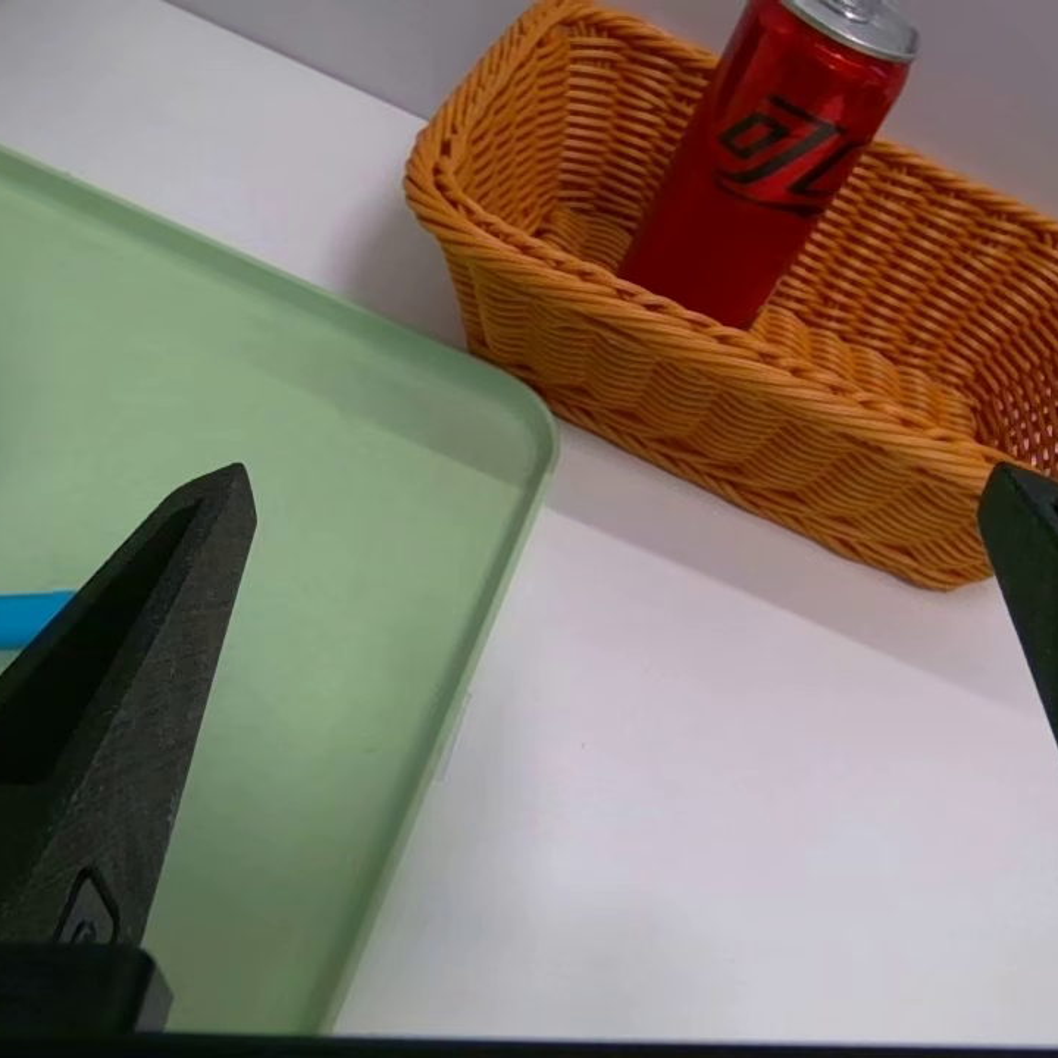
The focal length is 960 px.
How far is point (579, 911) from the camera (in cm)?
26.5
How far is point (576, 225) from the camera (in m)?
0.442
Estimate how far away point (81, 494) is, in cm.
29.4
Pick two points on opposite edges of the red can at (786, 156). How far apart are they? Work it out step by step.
Physical span: about 5.3 cm
Endpoints: (696, 111), (841, 183)
Span in pixels = sqrt((841 - 696)^2 + (183 - 111)^2) = 162 px
